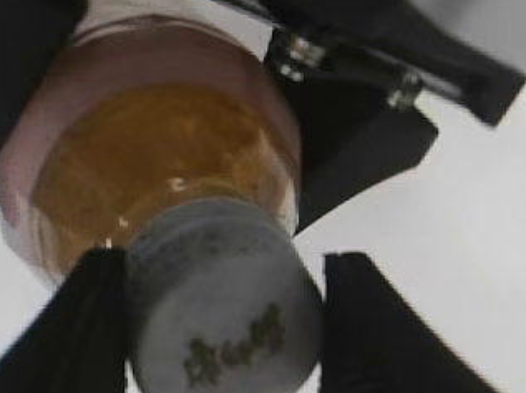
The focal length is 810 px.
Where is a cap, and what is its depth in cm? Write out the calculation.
Location: (226, 315)
Edge pixels: (130, 318), (321, 307)
Apparent size = √((321 - 130)² + (318 - 307)²) = 191 px
True size ≈ 2.5 cm
Distance from the camera = focal length · true size / apparent size = 810 · 2.5 / 191 = 10.6 cm
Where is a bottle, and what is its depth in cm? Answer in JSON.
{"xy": [153, 146], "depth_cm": 13.0}
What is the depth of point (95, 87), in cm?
13.4
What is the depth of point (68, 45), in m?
0.143
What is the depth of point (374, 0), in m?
0.124
